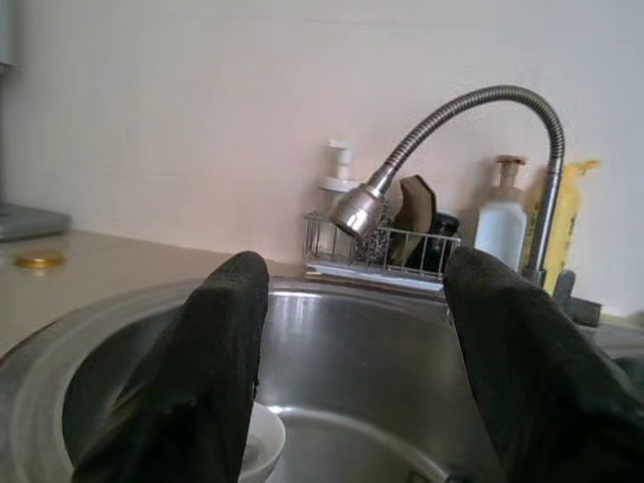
**Question:** Roughly how far is point <448, 118> from the bowl at <263, 443> in the actual scene?
A. 22cm B. 65cm C. 13cm D. 38cm
**Answer:** D.

**Question:** closer to camera: point <47, 84> or point <304, 428>?
A. point <47, 84> B. point <304, 428>
**Answer:** B.

**Question:** Based on this photo, what's the distance between point <550, 306> and point <339, 110>?
A. 118cm B. 55cm C. 251cm
**Answer:** B.

**Question:** Calculate the distance from point <352, 124> to point <47, 84>.
A. 202cm B. 63cm C. 93cm D. 137cm
**Answer:** B.

**Question:** Range to point <550, 306>?
A. 7cm B. 15cm C. 10cm
**Answer:** A.

**Question:** Please report the distance between the lens and the bowl at <263, 443>.
A. 78cm B. 43cm C. 13cm D. 24cm
**Answer:** B.

**Question:** Taking depth into account, what's the distance between point <304, 428> and point <257, 231>?
A. 29cm B. 14cm
**Answer:** A.

**Question:** What's the depth to point <352, 124>?
A. 100cm B. 58cm
**Answer:** B.

